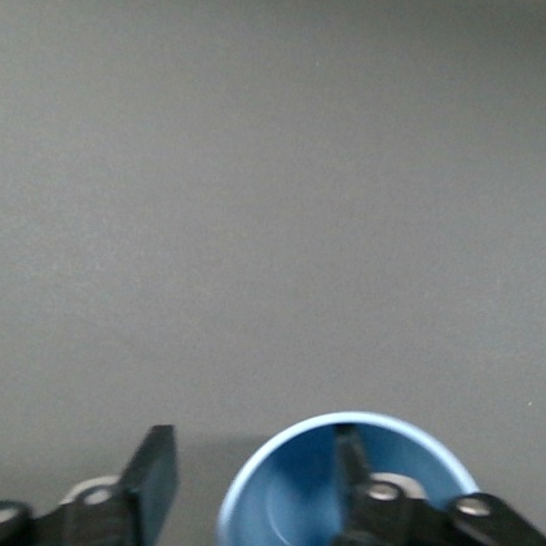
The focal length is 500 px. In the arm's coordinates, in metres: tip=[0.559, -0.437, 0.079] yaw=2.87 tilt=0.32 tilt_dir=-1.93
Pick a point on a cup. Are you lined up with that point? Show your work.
Cup: pixel (282, 516)
Going straight down, the gripper lands at: (256, 465)
Error right in the picture ~ 0.009 m
Error up in the picture ~ -0.022 m
Picture right, in the arm's axes = (cos(yaw), sin(yaw)) = (cos(2.87), sin(2.87)) = (-0.963, 0.268)
Picture up, in the arm's axes = (-sin(yaw), cos(yaw)) = (-0.268, -0.963)
Move = error right * picture right + error up * picture up = 0.009 * (-0.963, 0.268) + (-0.022) * (-0.268, -0.963) = (-0.003, 0.024) m
Target = tip + move = (0.559, -0.437) + (-0.003, 0.024) = (0.556, -0.413) m
Length of the move = sqrt((-0.003)**2 + 0.024**2) = 0.024 m
Lined up (within 0.02 m)? 0.024 >= 0.02, so no
